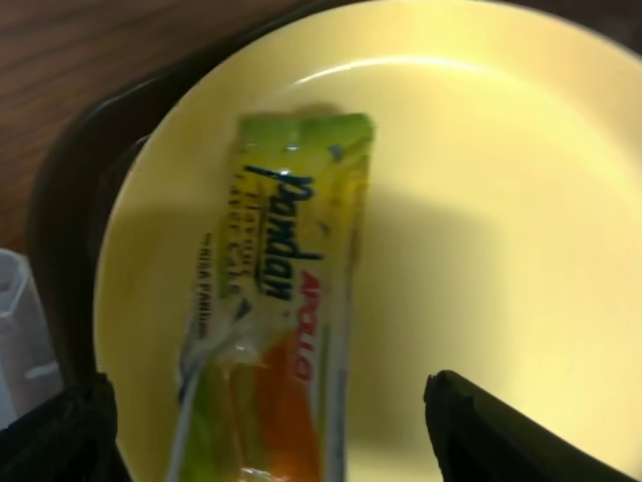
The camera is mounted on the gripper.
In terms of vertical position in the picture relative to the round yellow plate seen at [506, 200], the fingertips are further down.
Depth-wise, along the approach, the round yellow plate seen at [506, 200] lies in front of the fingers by 6cm.
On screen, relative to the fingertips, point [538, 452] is lower.
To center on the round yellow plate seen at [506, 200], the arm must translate right.
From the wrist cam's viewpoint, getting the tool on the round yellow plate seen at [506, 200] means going up.
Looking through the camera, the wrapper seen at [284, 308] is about 12cm away.
